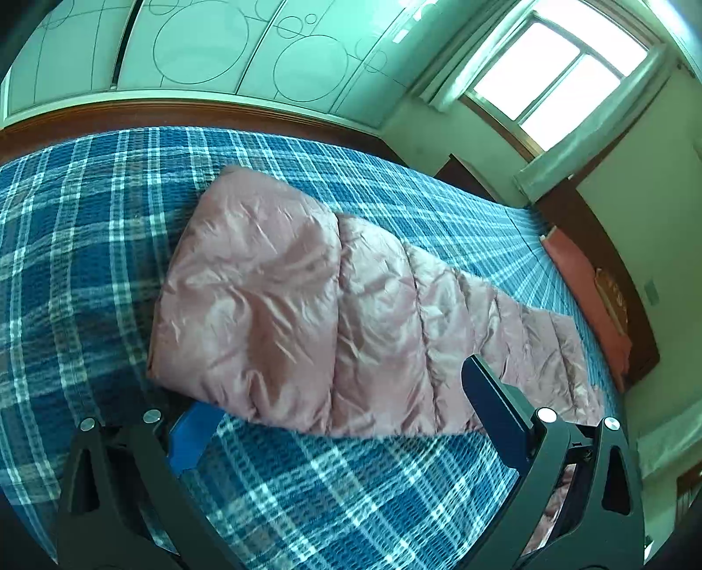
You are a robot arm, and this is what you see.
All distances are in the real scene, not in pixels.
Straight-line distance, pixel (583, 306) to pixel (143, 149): 1.499 meters.
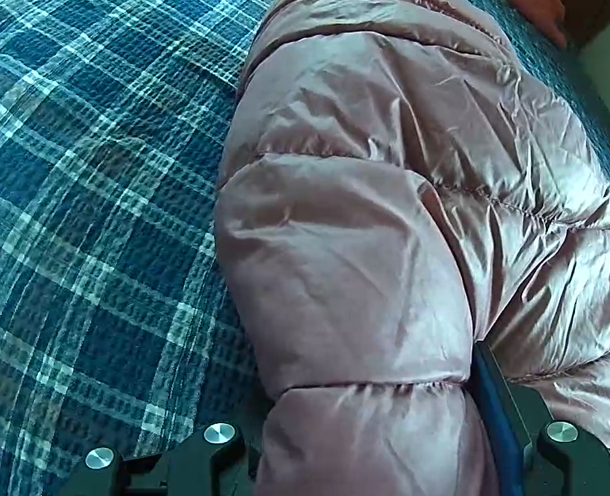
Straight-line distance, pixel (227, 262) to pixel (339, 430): 0.045 meters.
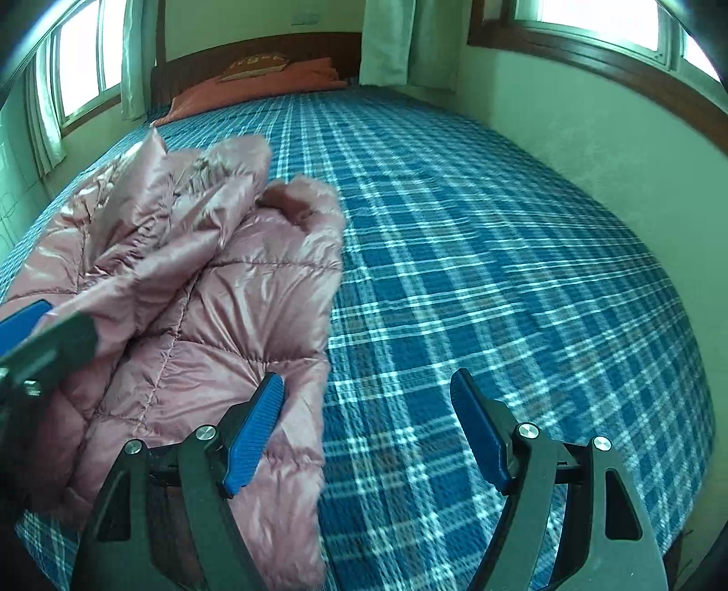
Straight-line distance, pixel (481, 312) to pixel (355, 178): 0.232 meters.
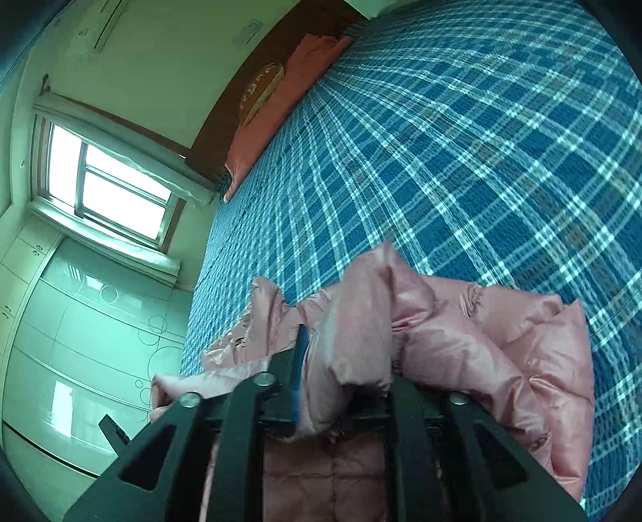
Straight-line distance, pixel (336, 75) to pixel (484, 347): 0.771 meters.
